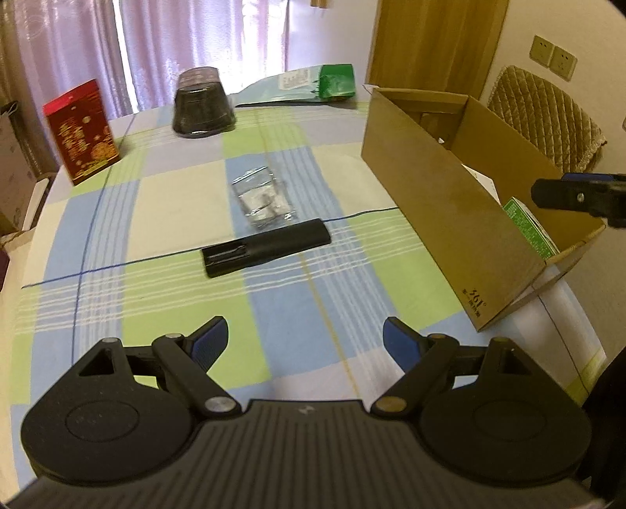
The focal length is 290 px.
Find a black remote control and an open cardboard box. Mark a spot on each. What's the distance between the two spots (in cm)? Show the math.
Black remote control: at (266, 248), depth ≈ 32.8 cm
Open cardboard box: at (442, 204), depth ≈ 30.1 cm
Difference in the image plane ≈ 20.4 cm
Depth difference = 32.8 − 30.1 = 2.7 cm
Straight-line distance = √(difference in the image plane² + depth difference²) = √(20.4² + 2.7²) = 20.6 cm
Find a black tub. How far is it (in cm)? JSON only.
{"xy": [204, 104], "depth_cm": 45.6}
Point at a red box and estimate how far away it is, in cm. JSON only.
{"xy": [81, 130], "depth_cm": 34.1}
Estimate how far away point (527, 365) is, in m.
0.064
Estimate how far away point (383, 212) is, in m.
0.393
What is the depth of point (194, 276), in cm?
31.0
